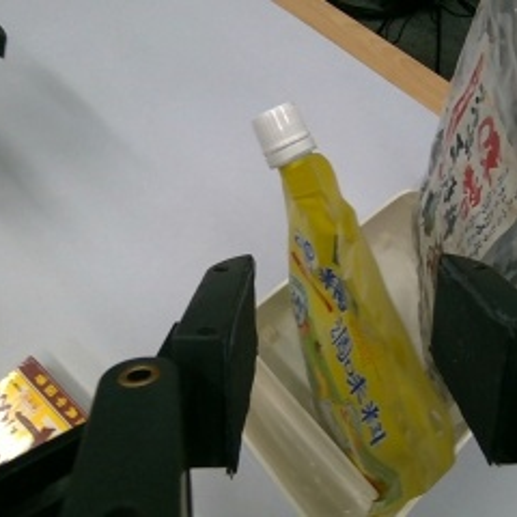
In top-left-origin pixel coordinates, would checking whether the y of the white cap @ (283, 134) exceeds the y of the yellow spouted pouch return true?
(A) yes
(B) no
=> (B) no
Sorting by position in the frame with the highest in the image listed first, which of the white cap @ (283, 134) or the yellow spouted pouch comes first?
(A) the yellow spouted pouch
(B) the white cap
=> (B) the white cap
After a pan to centre the yellow spouted pouch that goes twice as far as needed, on which side of centre does the yellow spouted pouch end up, left or right?
(A) left
(B) right
=> (A) left
Suppose a robot drags the yellow spouted pouch a little to the right. Relative to the image, is that away from the centre or toward the centre?
(A) toward the centre
(B) away from the centre
=> (B) away from the centre
